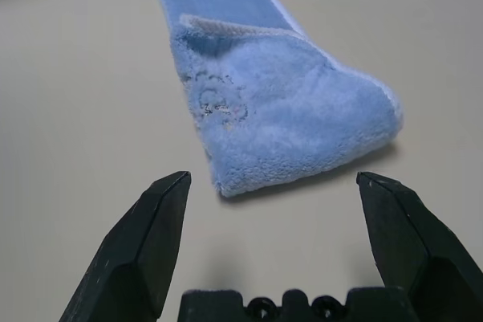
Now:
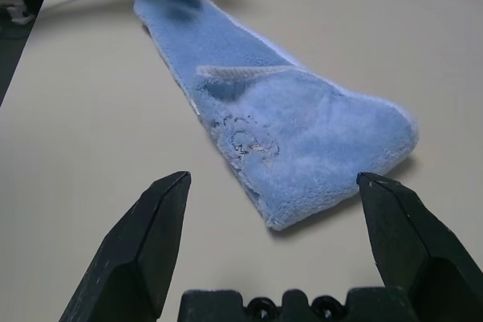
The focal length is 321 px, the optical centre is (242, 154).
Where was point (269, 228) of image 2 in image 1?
[218, 193]
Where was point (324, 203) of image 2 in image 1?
[279, 177]
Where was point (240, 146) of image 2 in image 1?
[206, 105]
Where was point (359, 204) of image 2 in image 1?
[322, 185]
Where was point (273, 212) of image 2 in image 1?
[220, 176]
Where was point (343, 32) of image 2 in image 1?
[360, 3]
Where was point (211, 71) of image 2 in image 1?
[192, 22]
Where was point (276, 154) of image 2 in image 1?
[241, 119]
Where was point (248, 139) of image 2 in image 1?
[216, 98]
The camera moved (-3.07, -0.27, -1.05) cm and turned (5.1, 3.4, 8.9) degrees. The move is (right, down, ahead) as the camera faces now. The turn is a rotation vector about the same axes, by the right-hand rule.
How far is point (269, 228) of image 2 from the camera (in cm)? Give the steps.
Same point in image 1: (218, 193)
Lens distortion: small
Corrected for the turn = (218, 193) rotated by (-5.1, -3.4, -8.9) degrees = (207, 227)
Shift in x = 207 - 269 = -62 px
Pixels from centre = 207 - 242 = -35 px
Depth = (focal length × move right - pixels from centre × move ahead) / shift = (321 × (-3.07) - (-35) × (-1.05)) / (-62) = (-985.47 - 36.75) / (-62) = -1022.22 / (-62) = 16.5 cm
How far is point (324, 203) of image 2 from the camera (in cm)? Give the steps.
Same point in image 1: (279, 177)
Lens distortion: small
Corrected for the turn = (279, 177) rotated by (-5.1, -3.4, -8.9) degrees = (265, 201)
Shift in x = 265 - 324 = -59 px
Pixels from centre = 265 - 242 = 23 px
Depth = (focal length × move right - pixels from centre × move ahead) / shift = (321 × (-3.07) - 23 × (-1.05)) / (-59) = (-985.47 - (-24.15)) / (-59) = -961.32 / (-59) = 16.3 cm
